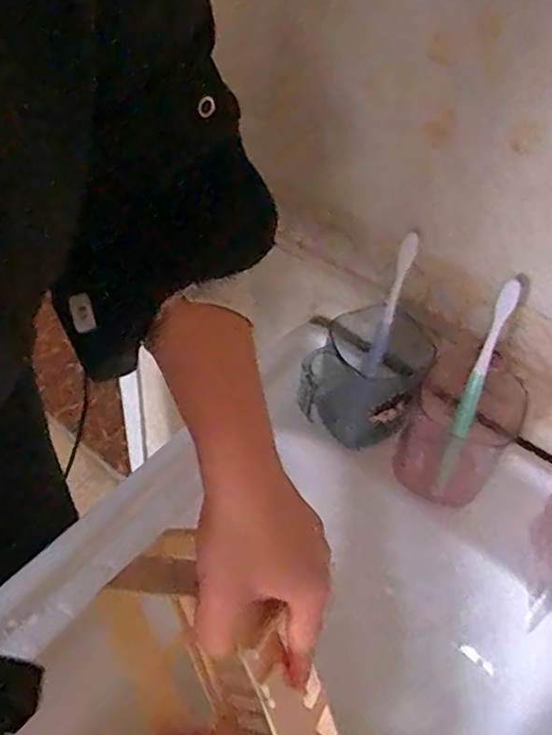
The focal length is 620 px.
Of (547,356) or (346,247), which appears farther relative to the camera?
(346,247)

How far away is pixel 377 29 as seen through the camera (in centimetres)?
44.2

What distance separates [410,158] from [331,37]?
11.1cm

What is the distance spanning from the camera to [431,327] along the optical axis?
1.776 ft

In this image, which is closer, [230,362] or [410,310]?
[230,362]

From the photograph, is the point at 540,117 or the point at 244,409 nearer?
the point at 244,409

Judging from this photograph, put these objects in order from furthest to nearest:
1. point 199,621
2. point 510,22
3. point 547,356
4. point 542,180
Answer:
point 547,356, point 542,180, point 510,22, point 199,621

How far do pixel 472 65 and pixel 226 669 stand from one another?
443 mm

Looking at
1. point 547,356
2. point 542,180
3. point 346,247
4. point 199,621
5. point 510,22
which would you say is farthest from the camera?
point 346,247

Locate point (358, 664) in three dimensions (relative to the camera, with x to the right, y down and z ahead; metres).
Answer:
(0.071, 0.256, 0.553)

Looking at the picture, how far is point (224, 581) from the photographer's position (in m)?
0.320

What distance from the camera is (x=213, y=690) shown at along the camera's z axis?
0.435 meters

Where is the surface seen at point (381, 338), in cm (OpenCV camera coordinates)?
(8.9, -2.5, 53.2)

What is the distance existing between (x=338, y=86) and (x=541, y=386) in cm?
29.3

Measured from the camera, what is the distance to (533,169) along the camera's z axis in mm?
423

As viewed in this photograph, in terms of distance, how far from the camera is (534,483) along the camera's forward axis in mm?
548

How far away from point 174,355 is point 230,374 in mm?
33

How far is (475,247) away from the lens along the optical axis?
49.0 centimetres

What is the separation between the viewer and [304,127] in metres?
0.519

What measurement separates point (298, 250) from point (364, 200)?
86 millimetres

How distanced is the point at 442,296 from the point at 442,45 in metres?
0.194

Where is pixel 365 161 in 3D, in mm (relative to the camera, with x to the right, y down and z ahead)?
(73, -170, 509)

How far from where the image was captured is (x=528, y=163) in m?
0.424
